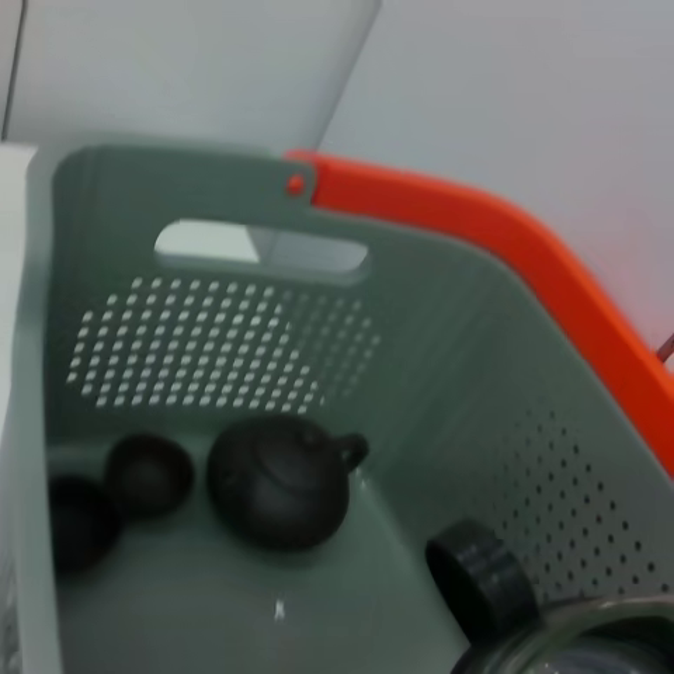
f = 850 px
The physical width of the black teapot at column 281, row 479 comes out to 7.6 centimeters.
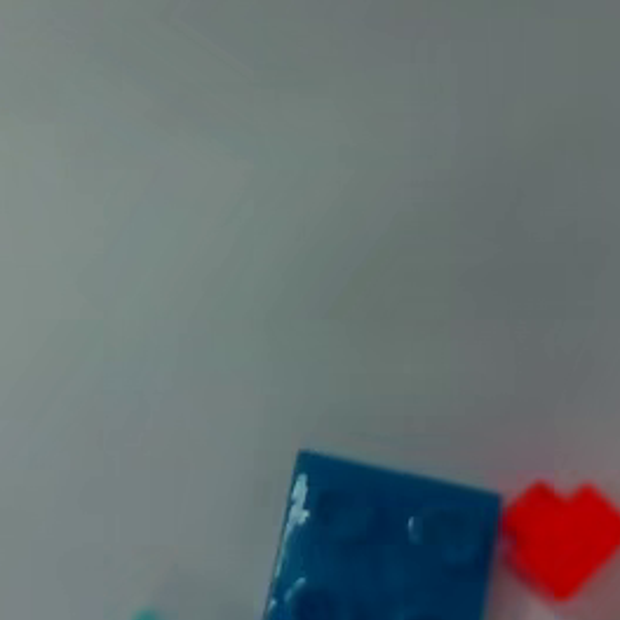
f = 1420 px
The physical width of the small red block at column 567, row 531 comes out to 1.7 centimeters.
